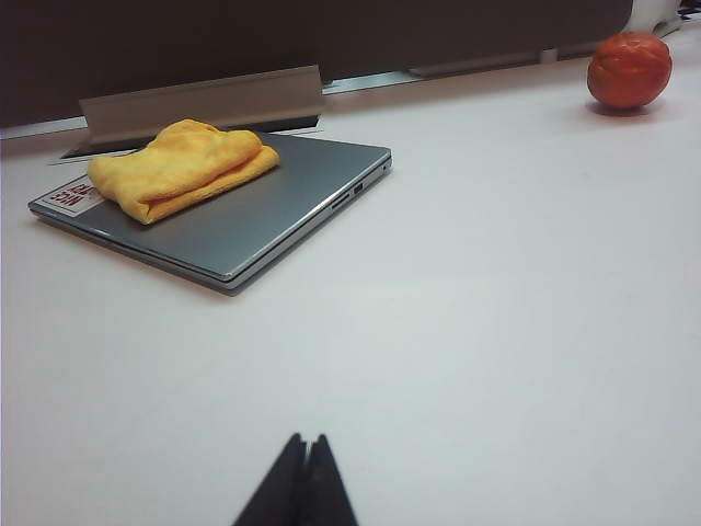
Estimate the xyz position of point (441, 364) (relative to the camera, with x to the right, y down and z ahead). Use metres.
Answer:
(0.048, 0.058, 0.279)

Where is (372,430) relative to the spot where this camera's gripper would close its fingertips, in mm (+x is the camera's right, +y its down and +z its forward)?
(17, 48, 156)

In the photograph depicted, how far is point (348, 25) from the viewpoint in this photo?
678 mm

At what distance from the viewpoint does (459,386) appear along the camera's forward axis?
10.43 inches

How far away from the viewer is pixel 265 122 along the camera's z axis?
2.312 feet

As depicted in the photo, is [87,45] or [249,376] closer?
[249,376]

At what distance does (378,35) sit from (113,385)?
0.568 metres

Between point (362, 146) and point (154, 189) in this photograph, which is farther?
point (362, 146)

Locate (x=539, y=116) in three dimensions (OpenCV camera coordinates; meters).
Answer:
(0.200, -0.159, 0.549)

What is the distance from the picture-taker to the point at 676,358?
0.258m

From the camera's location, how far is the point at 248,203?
443mm

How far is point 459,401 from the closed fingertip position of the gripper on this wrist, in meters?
0.176

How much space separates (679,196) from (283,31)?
0.534 meters

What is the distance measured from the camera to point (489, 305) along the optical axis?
0.313 metres

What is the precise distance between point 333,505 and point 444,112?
0.586 m

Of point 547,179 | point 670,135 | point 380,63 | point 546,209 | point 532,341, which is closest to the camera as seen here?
point 532,341

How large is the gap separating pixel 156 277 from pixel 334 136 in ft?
0.961

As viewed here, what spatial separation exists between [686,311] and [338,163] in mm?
309

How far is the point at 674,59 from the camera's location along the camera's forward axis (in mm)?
631

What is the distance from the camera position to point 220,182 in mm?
466

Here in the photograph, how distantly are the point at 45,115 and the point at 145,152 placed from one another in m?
0.404

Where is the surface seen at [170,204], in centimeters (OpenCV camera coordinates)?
(-16.5, -5.0, 44.2)

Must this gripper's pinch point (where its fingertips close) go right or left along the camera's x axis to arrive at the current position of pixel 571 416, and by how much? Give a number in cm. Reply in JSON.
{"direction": "right", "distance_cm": 11.2}

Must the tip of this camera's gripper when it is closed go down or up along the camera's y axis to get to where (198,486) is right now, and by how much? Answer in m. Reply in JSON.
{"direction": "down", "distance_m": 0.071}

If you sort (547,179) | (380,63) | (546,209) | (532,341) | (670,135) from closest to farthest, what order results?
(532,341) → (546,209) → (547,179) → (670,135) → (380,63)

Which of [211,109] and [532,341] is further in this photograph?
[211,109]

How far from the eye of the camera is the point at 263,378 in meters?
0.292
